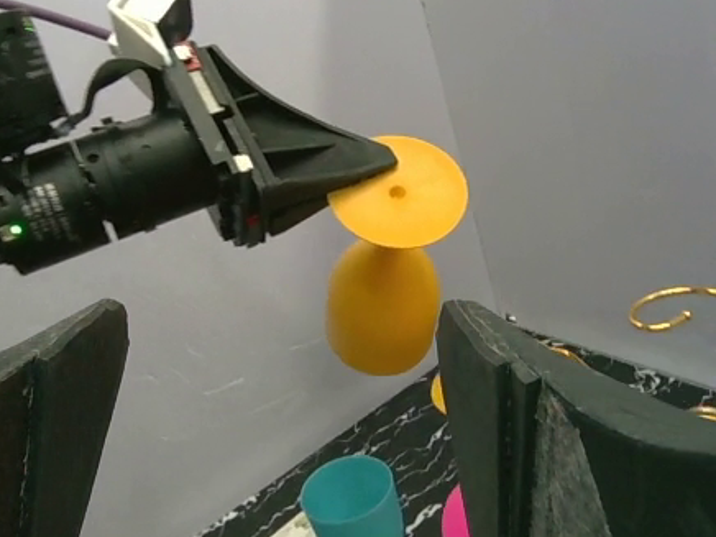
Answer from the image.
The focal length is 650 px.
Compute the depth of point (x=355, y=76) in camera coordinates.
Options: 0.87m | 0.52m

0.87m

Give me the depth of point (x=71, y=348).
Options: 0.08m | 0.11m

0.11m

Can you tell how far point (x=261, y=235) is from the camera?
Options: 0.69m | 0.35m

0.35m

